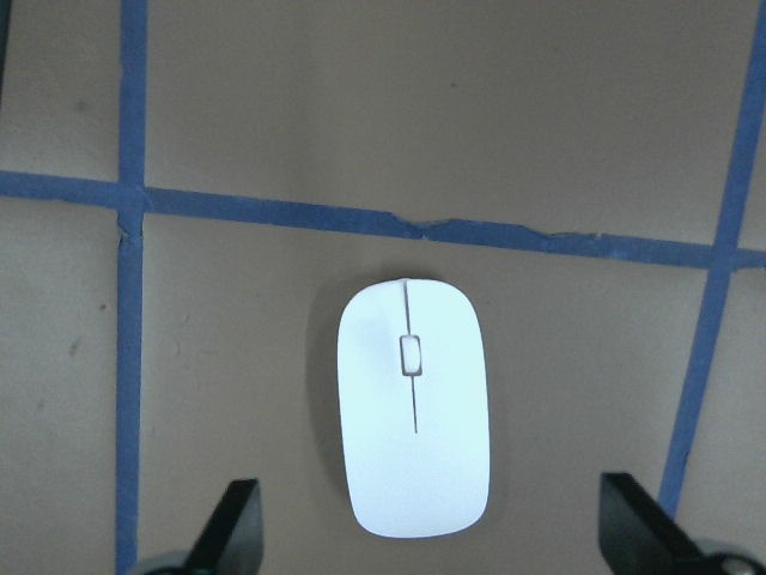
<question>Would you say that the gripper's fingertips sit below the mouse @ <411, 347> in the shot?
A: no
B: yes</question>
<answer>B</answer>
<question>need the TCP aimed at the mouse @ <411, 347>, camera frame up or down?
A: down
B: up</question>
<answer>B</answer>
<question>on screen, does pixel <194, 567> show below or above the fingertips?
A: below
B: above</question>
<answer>A</answer>
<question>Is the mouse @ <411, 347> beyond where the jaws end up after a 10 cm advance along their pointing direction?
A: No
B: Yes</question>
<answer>A</answer>
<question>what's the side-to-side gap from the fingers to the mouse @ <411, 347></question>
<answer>left: 0.2 cm</answer>
